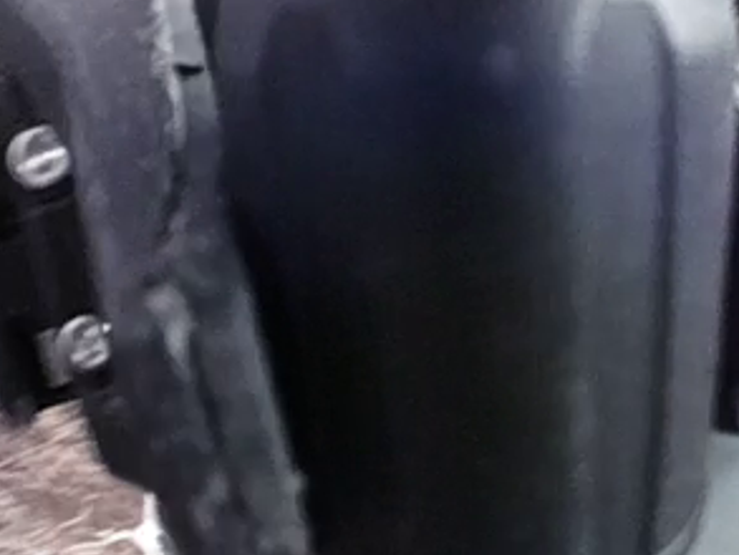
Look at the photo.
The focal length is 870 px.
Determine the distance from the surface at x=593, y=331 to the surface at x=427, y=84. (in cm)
1.7 cm
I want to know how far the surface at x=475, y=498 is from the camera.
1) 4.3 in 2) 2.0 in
2)
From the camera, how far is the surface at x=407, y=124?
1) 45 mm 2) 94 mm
1)
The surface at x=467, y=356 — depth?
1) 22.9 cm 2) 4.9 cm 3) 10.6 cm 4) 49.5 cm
2)
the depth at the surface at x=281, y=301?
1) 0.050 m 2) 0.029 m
1)
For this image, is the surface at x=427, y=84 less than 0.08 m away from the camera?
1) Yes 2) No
1)
